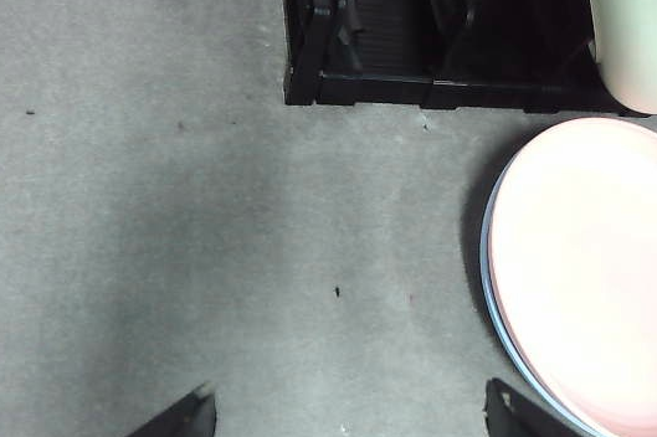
<question>Does the extended centerline of the gripper come within 0.04 m of the black dish rack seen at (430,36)? Answer yes or no.</question>
<answer>no</answer>
<question>If the gripper moves 0.16 m in the direction it points, is it still short of the black dish rack, or not? Answer yes or no.</question>
<answer>yes</answer>
<question>Check the distance from my fingertips to the pink plate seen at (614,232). (Unit: meters) Roughly is fine.</question>
<answer>0.30 m</answer>
